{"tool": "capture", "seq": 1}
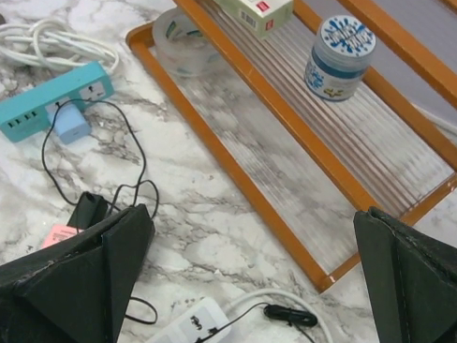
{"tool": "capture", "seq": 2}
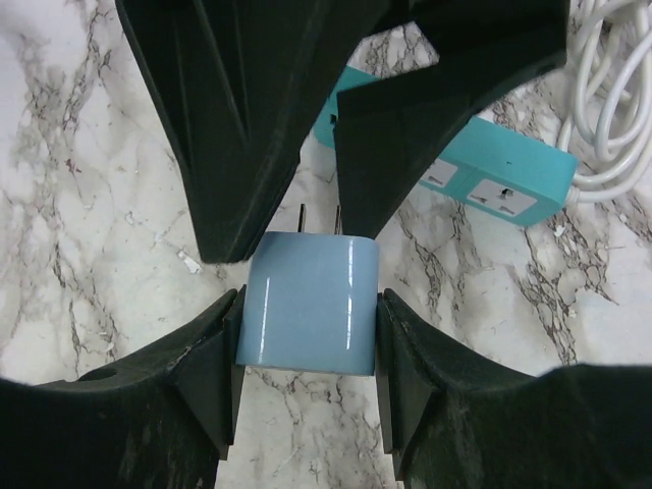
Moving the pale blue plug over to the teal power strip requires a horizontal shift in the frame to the right.
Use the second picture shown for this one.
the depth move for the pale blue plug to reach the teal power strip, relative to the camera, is farther
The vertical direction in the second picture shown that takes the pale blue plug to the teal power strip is up.
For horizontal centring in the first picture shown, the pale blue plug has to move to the right.
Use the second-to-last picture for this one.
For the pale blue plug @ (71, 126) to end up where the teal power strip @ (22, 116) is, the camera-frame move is 5.5 cm left, 1.0 cm up and 2.2 cm back.
